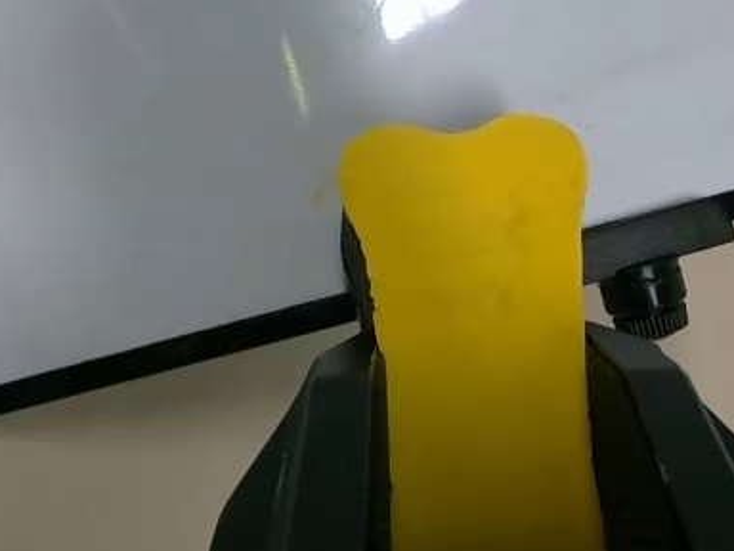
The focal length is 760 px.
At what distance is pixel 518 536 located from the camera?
0.264ft

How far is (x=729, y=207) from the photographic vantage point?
107mm

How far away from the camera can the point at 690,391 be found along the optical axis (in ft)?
0.249

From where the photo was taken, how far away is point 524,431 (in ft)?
0.270

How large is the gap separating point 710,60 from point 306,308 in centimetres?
6.7

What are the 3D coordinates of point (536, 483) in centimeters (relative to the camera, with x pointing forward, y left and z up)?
(8.1, -1.9, -2.3)

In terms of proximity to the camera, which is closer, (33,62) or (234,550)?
(234,550)

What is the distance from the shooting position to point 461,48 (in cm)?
10.5

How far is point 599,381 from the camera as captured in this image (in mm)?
83

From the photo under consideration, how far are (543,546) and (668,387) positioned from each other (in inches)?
0.86

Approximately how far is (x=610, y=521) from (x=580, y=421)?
1.1cm

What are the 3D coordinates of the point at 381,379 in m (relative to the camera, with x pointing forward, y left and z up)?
(0.086, -0.002, -0.012)

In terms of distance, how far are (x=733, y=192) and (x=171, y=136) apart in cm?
8.0

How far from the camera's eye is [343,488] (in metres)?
0.066

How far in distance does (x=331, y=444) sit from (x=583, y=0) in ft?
0.234

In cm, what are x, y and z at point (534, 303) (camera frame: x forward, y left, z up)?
(8.6, -1.9, -0.3)

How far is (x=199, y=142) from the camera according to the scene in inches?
4.14

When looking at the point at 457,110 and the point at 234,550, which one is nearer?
the point at 234,550

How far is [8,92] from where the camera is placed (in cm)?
10.3

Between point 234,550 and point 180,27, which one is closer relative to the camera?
point 234,550
